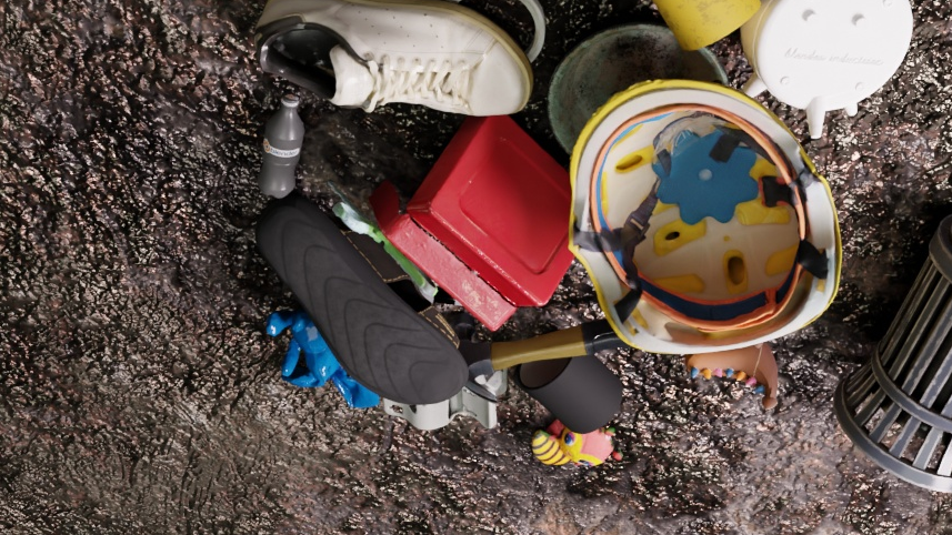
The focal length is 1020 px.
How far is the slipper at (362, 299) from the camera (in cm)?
103.3
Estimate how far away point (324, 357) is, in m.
1.076
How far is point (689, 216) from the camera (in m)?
0.785
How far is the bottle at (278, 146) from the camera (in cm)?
96.1
